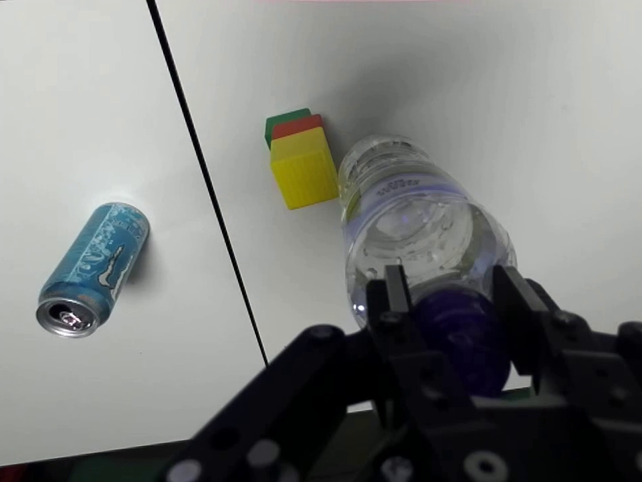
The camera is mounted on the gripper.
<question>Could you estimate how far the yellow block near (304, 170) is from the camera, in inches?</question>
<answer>15.4 inches.</answer>
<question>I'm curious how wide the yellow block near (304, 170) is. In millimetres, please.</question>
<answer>51 millimetres.</answer>
